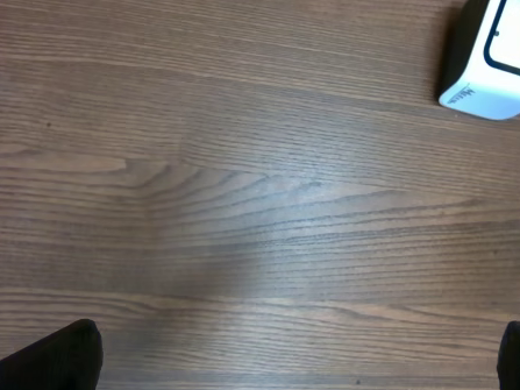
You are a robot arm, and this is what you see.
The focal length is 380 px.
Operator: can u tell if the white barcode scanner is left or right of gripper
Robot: Right, I think.
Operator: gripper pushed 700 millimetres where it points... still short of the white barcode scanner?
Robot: No
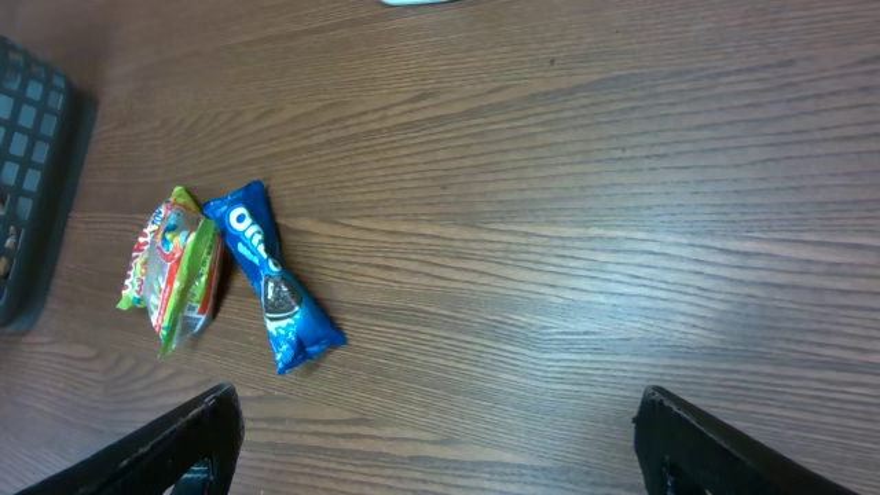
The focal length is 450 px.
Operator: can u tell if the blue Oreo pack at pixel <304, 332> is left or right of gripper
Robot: Left, I think.
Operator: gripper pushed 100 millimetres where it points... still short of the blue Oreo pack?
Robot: Yes
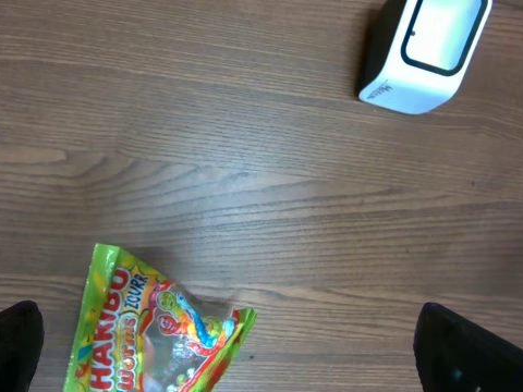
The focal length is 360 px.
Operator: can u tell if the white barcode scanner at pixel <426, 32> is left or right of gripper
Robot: Right, I think.
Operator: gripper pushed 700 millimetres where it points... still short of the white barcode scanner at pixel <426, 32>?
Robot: No
